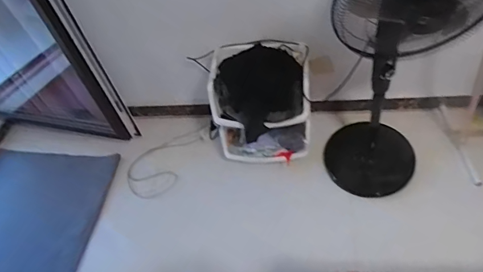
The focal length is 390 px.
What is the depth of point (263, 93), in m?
1.476
